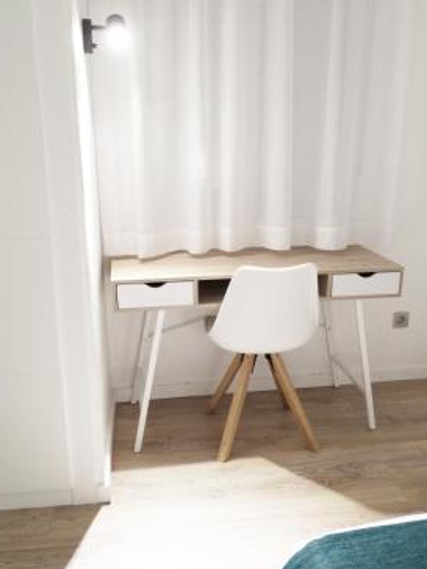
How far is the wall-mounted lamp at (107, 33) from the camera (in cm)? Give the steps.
Edge pixels: (81, 33), (127, 33)
Real size ≈ 16.8 cm
Apparent size = 127 − 81 = 46 px
Focal length ≈ 560 px
Distance = focal length × real size ÷ apparent size = 560 × 16.8 ÷ 46 = 204.5 cm
